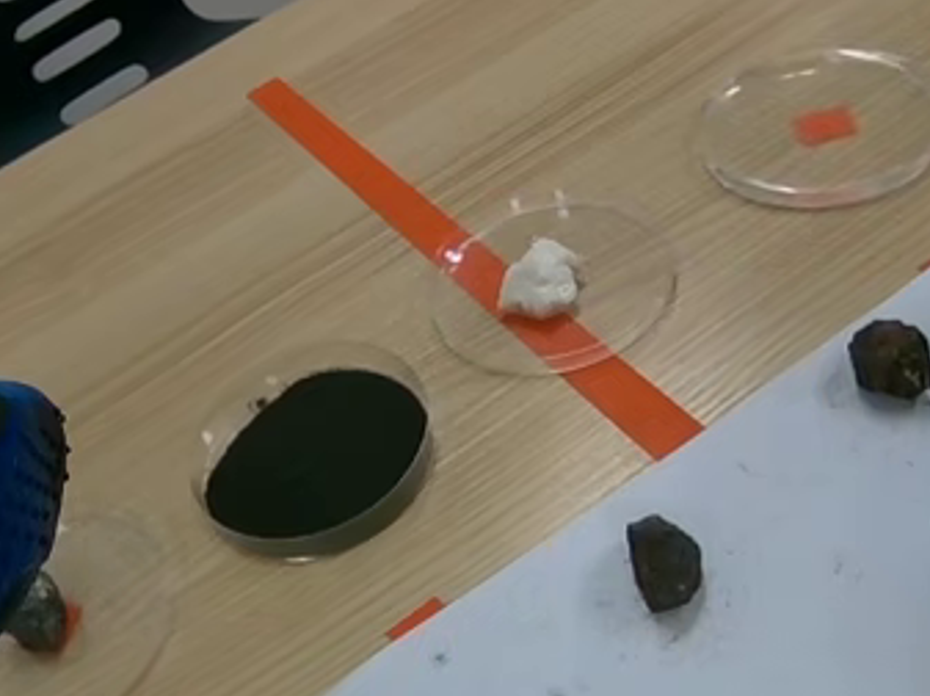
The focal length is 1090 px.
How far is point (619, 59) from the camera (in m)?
0.496
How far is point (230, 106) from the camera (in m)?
0.565
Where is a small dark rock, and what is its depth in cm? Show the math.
Pixel: (666, 559)
Edges: (655, 517), (677, 606)
Size in pixels = sqrt((677 - 655)^2 + (606 - 517)^2) = 92 px
Physical size: about 2.6 cm
Distance from the camera = focal length * physical size / size in pixels = 1090 * 2.6 / 92 = 30.8 cm
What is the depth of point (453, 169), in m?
0.478
